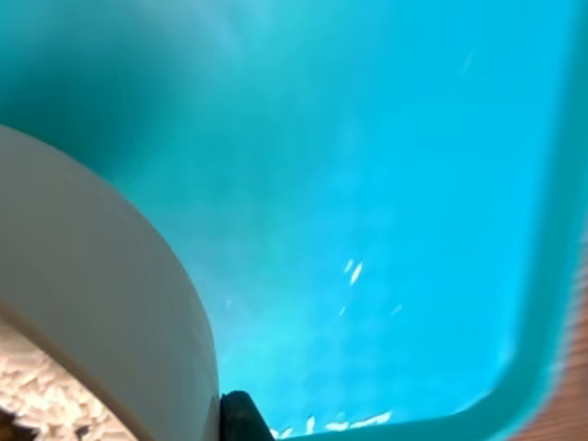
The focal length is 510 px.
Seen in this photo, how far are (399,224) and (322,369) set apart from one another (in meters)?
0.071

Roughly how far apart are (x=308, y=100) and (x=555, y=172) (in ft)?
0.349

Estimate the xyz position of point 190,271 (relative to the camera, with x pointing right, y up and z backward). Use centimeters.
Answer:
(-4.0, -2.0, -19.3)

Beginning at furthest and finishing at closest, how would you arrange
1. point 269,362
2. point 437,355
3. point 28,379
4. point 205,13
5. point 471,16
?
point 437,355
point 269,362
point 471,16
point 205,13
point 28,379

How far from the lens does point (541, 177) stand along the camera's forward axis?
0.218 m

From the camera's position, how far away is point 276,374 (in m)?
0.220

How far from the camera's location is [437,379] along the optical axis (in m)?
0.242

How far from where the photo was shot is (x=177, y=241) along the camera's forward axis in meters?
0.188

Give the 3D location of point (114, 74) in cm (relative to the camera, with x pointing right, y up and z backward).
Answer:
(-5.9, 4.9, -16.3)

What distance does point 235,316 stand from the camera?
0.672 feet

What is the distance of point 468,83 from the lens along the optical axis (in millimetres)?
196

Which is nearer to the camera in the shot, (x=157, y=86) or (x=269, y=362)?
(x=157, y=86)

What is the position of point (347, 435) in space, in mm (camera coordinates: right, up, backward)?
(24, -100, -240)

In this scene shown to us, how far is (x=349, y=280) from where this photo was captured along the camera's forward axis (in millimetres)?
212

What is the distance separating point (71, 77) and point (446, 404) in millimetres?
216

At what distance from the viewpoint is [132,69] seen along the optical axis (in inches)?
6.44

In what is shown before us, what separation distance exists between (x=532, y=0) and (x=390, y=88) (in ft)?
0.185

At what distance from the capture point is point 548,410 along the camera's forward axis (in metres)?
0.267

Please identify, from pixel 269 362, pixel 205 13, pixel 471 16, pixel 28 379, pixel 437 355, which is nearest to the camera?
pixel 28 379

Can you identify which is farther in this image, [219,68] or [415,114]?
[415,114]

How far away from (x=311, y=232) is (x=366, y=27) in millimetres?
75

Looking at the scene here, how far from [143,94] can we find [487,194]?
0.453ft

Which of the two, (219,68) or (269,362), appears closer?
(219,68)
